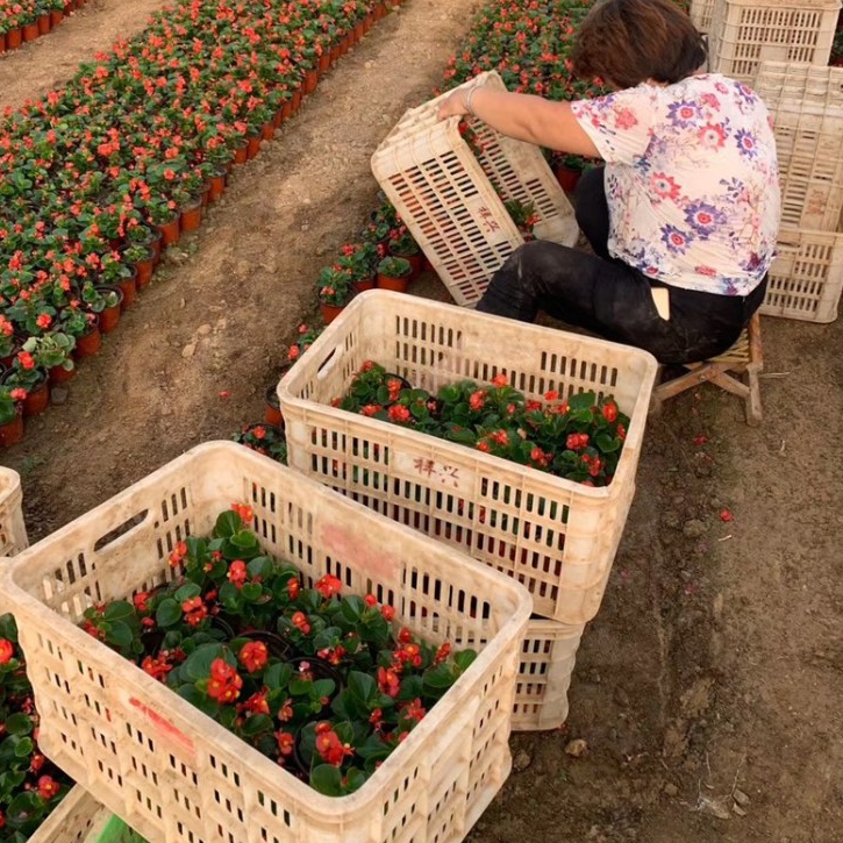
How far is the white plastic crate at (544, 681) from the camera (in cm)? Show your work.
Edge pixels: (556, 621), (534, 731)
Physical span ~ 35.0 cm
Span in pixels = sqrt((556 - 534)**2 + (731 - 621)**2) = 112 px
Focal length ~ 960 px
Distance = focal length * physical span / span in pixels = 960 * 35.0 / 112 = 300.0 cm
